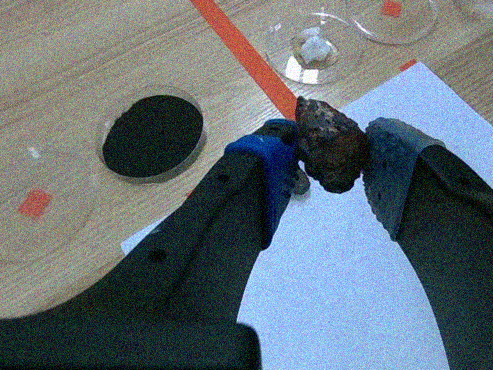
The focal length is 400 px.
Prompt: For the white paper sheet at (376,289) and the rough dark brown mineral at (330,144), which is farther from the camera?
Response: the white paper sheet

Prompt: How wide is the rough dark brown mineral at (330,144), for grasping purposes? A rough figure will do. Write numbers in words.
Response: three centimetres

